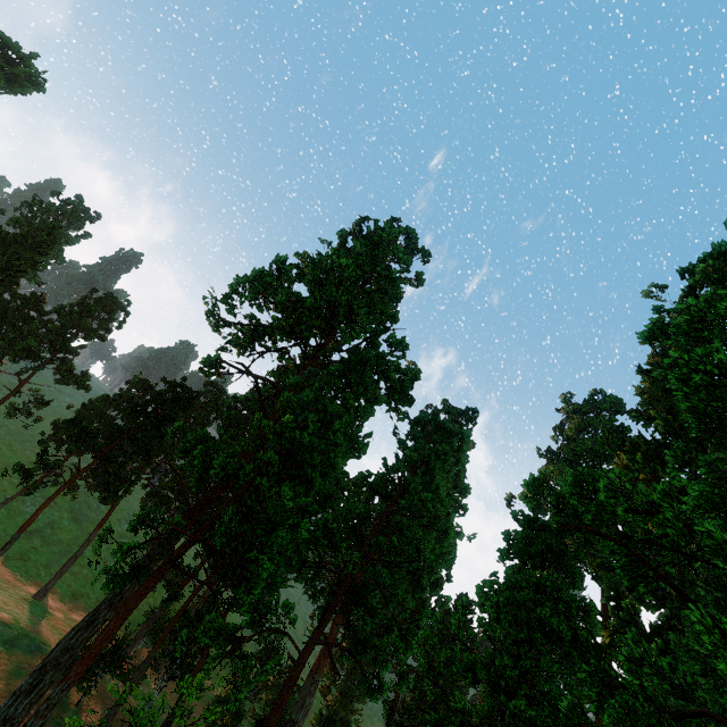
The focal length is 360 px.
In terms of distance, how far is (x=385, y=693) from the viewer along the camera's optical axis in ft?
62.4

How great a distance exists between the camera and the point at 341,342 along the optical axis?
41.3 m

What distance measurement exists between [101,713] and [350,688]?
24.0m

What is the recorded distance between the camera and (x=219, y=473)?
21.9m

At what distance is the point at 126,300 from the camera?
5422 cm

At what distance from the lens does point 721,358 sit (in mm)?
10547

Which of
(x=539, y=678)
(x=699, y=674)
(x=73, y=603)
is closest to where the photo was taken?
(x=539, y=678)

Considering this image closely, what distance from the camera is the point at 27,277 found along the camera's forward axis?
5838 centimetres

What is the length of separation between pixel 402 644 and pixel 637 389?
48847 millimetres

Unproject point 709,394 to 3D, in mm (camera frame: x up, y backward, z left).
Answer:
(-1370, -15938, -15166)

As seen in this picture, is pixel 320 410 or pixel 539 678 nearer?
pixel 539 678

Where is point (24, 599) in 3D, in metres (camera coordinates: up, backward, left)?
(-23.91, -36.88, 34.40)

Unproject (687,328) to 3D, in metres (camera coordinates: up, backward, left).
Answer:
(1.20, -12.59, -11.23)

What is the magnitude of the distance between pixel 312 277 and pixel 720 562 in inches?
970

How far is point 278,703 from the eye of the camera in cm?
1653

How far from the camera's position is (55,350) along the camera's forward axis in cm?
4691

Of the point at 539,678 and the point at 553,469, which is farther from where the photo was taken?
the point at 553,469

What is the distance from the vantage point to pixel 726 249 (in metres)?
16.4

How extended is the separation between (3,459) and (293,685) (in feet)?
218

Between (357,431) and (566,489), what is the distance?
1250cm

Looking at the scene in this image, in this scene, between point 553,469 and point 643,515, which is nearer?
point 643,515

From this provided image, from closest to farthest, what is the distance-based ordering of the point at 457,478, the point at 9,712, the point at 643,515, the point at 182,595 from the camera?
the point at 643,515, the point at 9,712, the point at 182,595, the point at 457,478

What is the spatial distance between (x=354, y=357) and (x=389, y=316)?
6.62m
